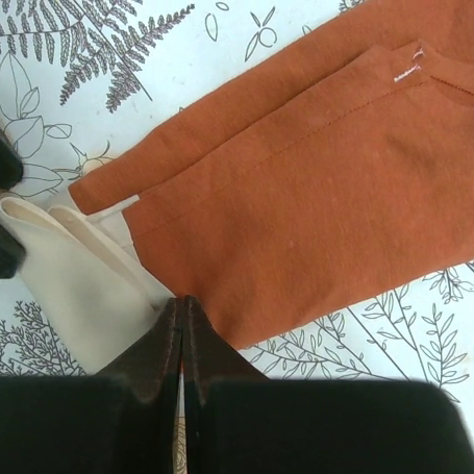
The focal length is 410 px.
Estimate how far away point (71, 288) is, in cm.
14.3
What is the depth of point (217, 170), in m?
0.145
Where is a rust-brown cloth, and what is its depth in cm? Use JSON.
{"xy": [347, 171], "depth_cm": 14.2}
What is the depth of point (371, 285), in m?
0.144
